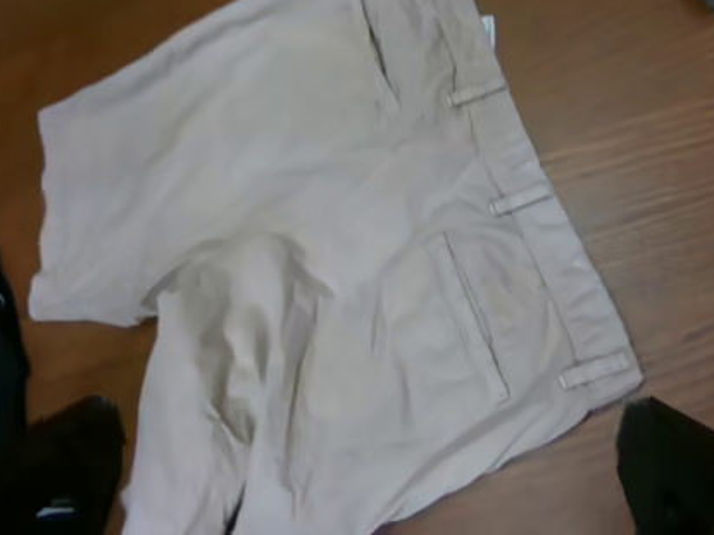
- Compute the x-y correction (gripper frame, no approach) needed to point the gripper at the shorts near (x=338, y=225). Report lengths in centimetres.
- It's 3.1cm to the left and 14.5cm down in the gripper's frame.
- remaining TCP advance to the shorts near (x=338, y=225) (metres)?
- Something like 0.396m.
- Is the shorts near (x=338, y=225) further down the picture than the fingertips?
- No.
